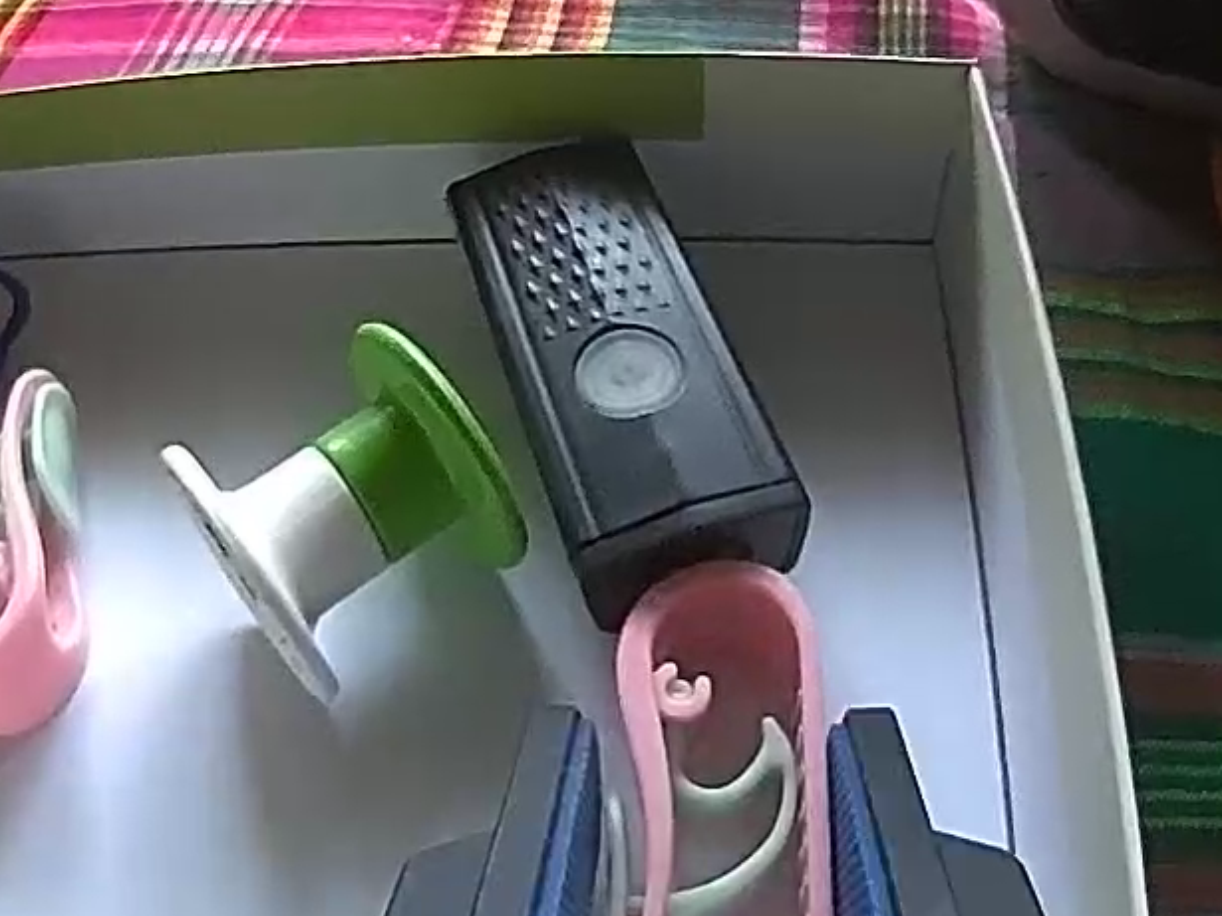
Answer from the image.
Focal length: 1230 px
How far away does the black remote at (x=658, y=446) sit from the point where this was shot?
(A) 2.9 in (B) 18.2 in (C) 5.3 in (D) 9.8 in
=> (C)
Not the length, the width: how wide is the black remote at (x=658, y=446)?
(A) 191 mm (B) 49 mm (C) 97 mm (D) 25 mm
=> (D)
